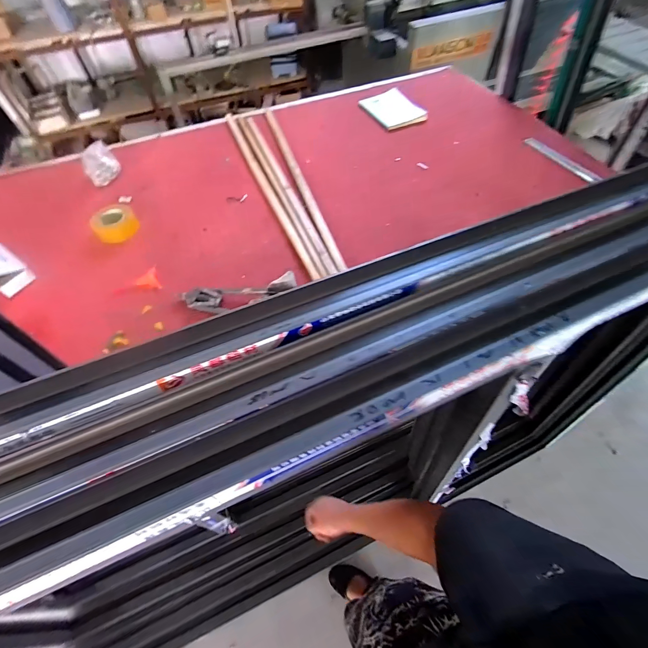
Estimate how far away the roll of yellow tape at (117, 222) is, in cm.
110.1
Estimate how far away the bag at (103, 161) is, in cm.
123.5
